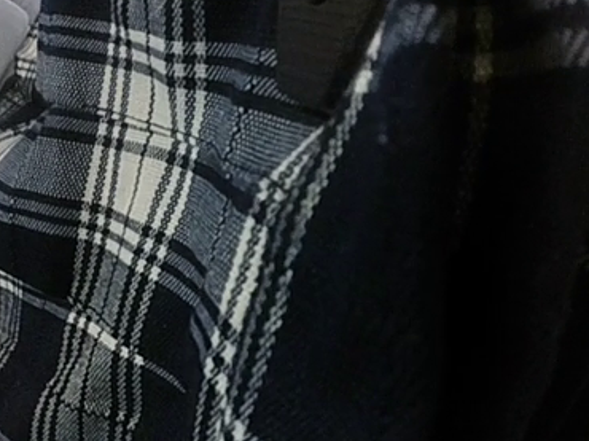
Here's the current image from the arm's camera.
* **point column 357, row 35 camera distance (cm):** 7.1
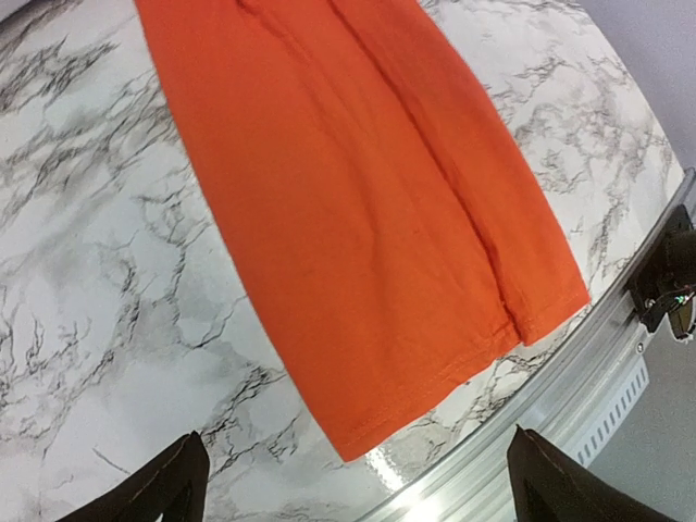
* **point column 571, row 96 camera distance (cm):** 30.8
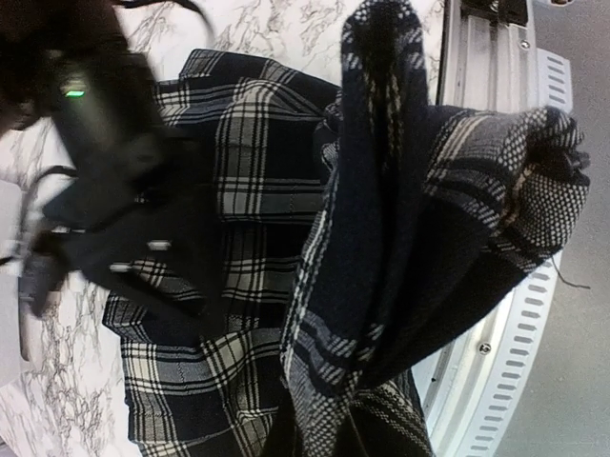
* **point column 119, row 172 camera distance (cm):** 10.5
